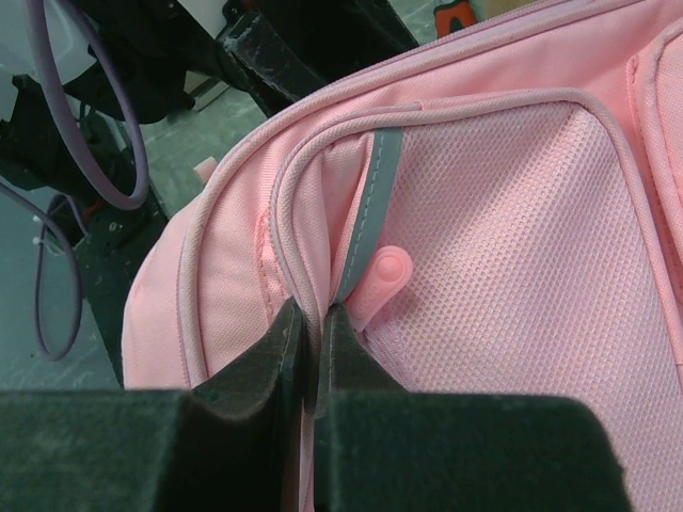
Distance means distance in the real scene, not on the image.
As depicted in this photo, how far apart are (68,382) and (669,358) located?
0.504m

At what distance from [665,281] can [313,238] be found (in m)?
0.123

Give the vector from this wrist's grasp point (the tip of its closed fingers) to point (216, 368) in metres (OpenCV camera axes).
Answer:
(-0.034, 0.019, 0.003)

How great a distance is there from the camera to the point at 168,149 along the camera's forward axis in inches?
19.86

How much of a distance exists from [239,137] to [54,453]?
46.1 cm

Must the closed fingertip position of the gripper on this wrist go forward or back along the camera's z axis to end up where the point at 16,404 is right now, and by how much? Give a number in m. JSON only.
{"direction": "back", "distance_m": 0.117}

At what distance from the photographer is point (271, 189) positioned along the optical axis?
0.145 metres

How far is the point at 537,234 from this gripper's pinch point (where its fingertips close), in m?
0.077

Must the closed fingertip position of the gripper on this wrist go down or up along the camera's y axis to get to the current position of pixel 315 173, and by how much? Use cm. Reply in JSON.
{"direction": "up", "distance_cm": 4.3}

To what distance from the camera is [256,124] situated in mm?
458

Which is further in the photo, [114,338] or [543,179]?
[114,338]

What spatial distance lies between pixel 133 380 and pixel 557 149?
178 millimetres

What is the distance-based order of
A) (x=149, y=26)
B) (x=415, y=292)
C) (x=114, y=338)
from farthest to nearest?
(x=114, y=338), (x=149, y=26), (x=415, y=292)

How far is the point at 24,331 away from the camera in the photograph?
20.34 inches

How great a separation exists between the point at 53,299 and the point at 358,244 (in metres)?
0.495

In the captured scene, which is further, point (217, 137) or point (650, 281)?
point (217, 137)

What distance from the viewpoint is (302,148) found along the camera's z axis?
140mm

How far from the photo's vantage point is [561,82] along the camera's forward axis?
0.170 m

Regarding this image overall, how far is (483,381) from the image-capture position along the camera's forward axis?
14.9 centimetres

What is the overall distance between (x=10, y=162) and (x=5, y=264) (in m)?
0.218

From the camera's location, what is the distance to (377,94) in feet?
0.498

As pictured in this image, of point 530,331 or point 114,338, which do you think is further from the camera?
point 114,338

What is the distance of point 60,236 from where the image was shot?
0.502m

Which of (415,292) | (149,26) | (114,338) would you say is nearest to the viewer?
(415,292)

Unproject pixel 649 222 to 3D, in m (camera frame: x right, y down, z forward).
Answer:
(0.107, -0.012, 0.162)

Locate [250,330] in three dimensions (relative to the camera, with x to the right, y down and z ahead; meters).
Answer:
(-0.029, 0.024, 0.149)

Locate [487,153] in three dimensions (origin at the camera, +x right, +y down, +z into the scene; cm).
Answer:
(4.8, -3.4, 15.2)
